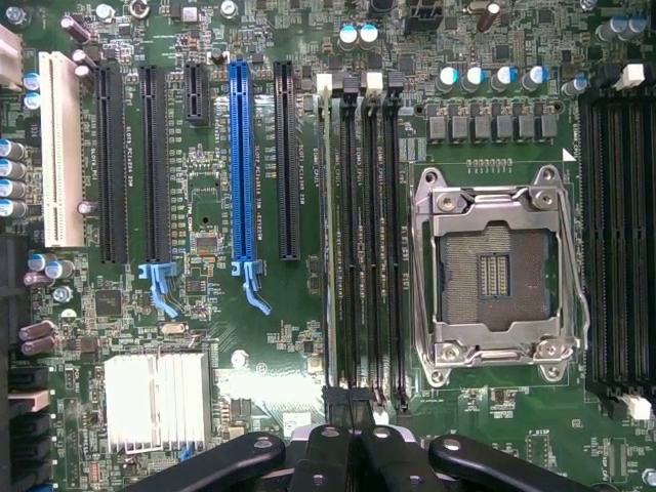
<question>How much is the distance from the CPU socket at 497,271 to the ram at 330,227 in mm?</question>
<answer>81 mm</answer>
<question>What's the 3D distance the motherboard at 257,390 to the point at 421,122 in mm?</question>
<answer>149 mm</answer>
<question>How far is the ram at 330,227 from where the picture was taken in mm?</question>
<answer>186 mm</answer>
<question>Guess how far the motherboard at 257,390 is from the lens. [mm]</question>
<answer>191 mm</answer>
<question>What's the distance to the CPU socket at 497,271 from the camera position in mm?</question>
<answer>189 mm</answer>
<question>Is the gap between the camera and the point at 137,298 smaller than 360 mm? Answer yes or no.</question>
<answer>yes</answer>
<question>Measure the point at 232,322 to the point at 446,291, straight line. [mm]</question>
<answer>102 mm</answer>
